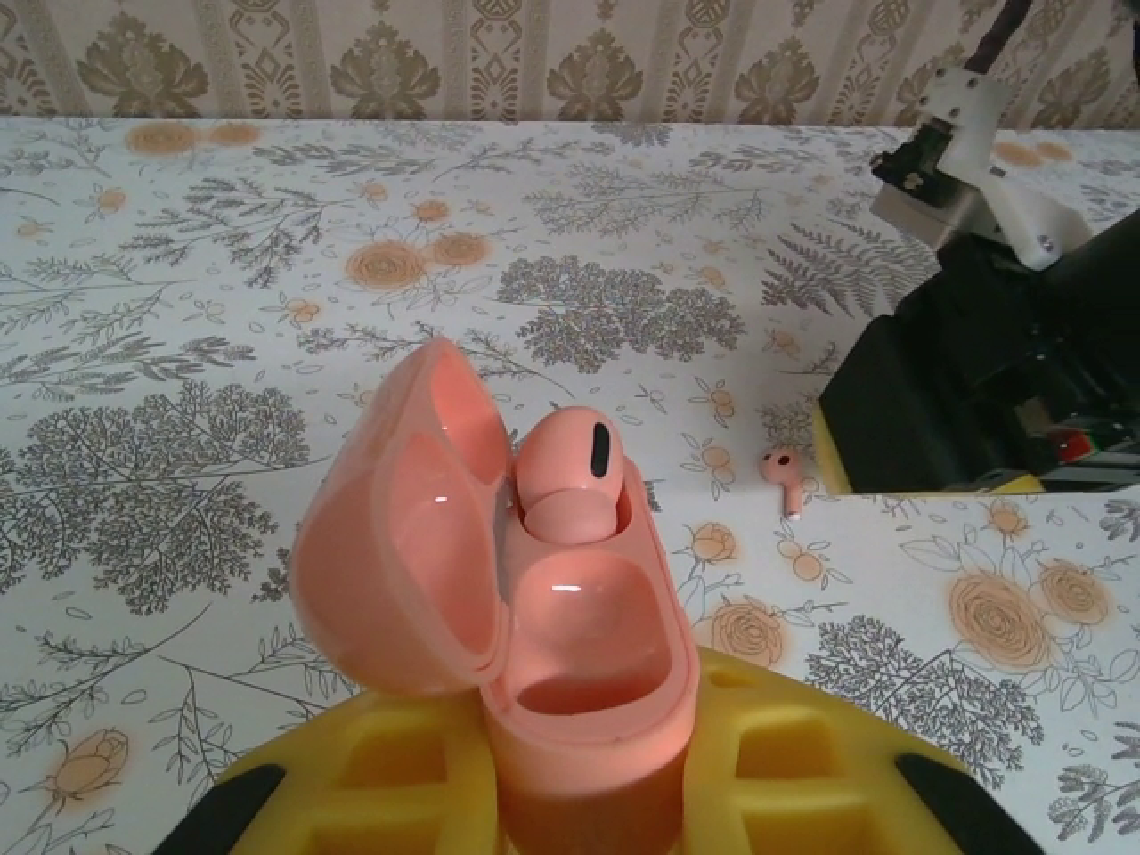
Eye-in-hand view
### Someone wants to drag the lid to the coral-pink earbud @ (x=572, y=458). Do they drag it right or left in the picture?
right

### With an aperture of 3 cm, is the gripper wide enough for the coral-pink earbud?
yes

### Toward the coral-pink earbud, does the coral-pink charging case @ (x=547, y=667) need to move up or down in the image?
up

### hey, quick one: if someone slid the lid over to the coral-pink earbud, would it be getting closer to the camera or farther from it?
farther

